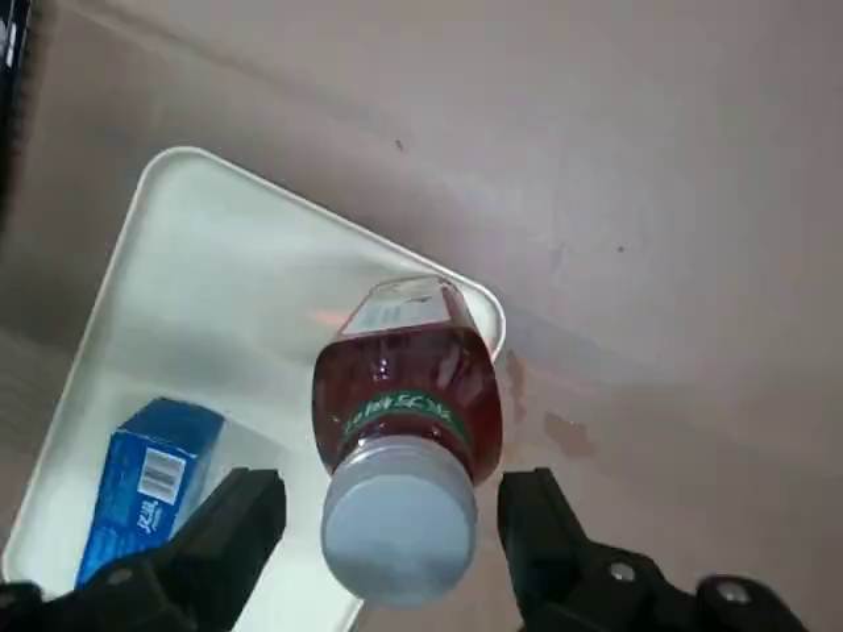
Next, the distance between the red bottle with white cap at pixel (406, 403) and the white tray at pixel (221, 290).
245 mm.
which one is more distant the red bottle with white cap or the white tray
The white tray.
